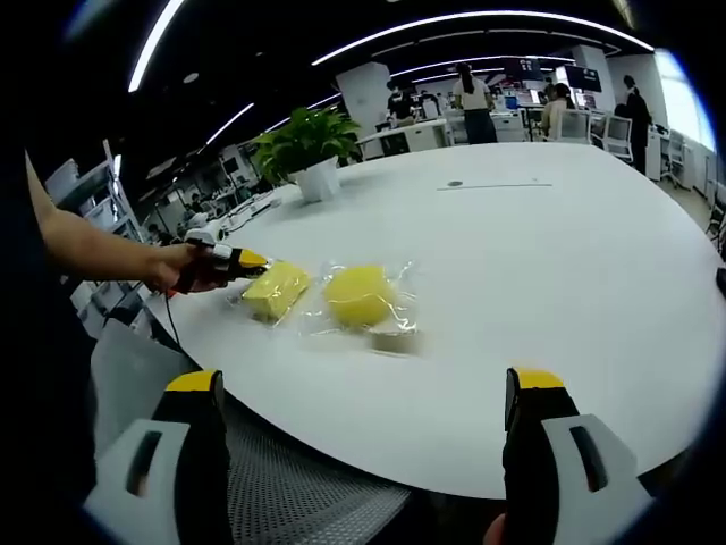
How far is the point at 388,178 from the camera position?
0.800 m

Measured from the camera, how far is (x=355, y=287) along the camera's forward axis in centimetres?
26.9

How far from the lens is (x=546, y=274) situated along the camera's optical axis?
0.228m

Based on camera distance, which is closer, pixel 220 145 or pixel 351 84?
pixel 351 84

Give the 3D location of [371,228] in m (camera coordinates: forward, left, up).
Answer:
(0.485, -0.014, 0.081)

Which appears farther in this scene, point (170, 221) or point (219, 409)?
point (170, 221)

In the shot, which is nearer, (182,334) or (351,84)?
(182,334)

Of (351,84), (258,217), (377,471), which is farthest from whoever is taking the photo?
(351,84)

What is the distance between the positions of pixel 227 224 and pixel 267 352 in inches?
45.70

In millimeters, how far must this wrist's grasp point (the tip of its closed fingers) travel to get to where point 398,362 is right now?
94

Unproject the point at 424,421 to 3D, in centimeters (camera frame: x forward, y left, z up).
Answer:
(15.6, -4.7, -12.1)

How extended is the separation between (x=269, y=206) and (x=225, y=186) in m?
5.570

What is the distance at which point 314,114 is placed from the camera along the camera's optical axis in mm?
634

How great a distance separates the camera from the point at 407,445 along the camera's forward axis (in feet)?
0.471

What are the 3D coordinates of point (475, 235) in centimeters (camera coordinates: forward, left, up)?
(34.4, -17.4, 5.1)

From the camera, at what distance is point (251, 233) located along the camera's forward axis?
2.665 ft

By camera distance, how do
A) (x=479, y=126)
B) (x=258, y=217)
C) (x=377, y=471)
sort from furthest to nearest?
1. (x=479, y=126)
2. (x=258, y=217)
3. (x=377, y=471)

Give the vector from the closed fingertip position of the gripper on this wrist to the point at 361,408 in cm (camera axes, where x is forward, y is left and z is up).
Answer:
(5.6, 1.4, -6.7)

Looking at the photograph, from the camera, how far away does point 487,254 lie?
29.8 cm

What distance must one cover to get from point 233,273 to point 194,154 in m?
6.592

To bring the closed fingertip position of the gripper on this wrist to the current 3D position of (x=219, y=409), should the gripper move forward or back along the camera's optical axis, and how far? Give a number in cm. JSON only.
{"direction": "back", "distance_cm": 5.3}

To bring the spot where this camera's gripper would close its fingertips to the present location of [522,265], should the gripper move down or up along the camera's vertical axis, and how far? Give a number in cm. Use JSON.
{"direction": "up", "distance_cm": 5.9}

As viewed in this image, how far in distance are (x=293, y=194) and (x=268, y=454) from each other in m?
1.172

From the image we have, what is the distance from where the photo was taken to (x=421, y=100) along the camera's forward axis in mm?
4051

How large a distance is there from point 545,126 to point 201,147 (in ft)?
22.446

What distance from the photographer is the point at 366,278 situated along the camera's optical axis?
275mm

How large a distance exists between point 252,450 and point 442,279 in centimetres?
30.2
